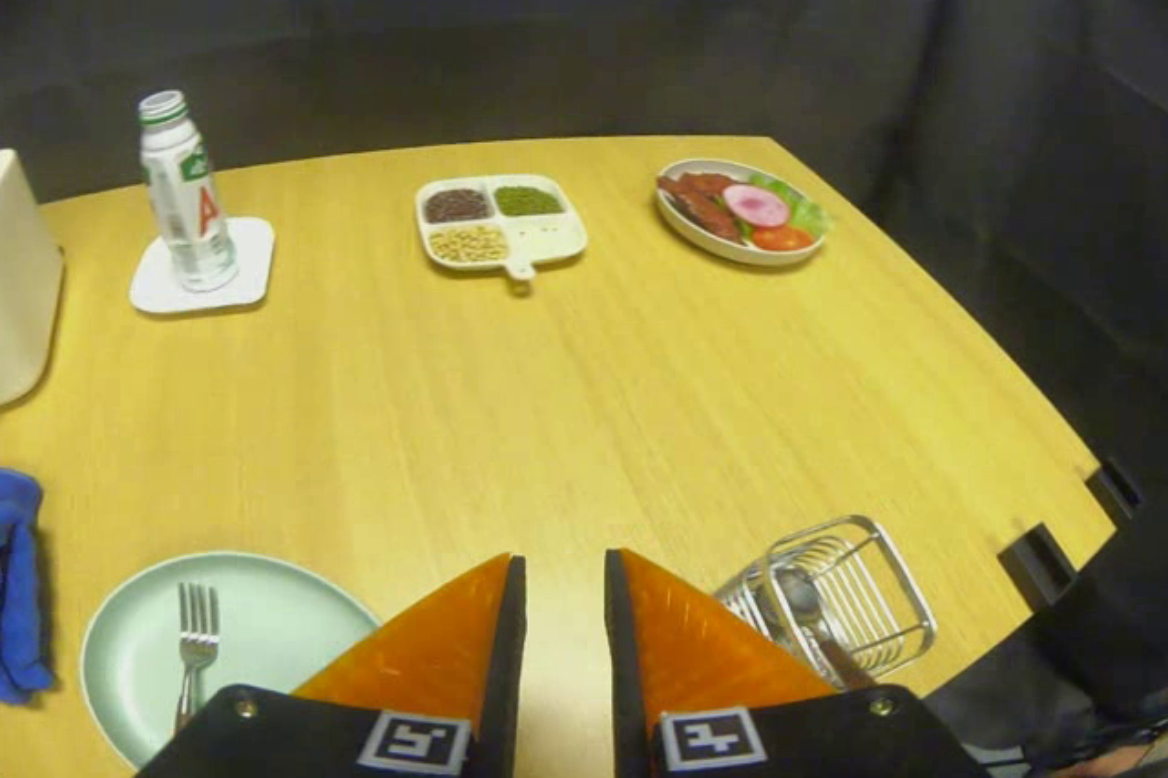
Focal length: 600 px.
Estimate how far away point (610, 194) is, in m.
0.673
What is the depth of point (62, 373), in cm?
35.7
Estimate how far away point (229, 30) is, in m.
0.475
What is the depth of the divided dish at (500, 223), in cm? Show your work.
Real size ~ 16.2 cm
Edges: (418, 228), (584, 228)
Apparent size = 584 - 418 = 166 px
Distance from the camera = focal length * real size / apparent size = 600 * 16.2 / 166 = 58.6 cm
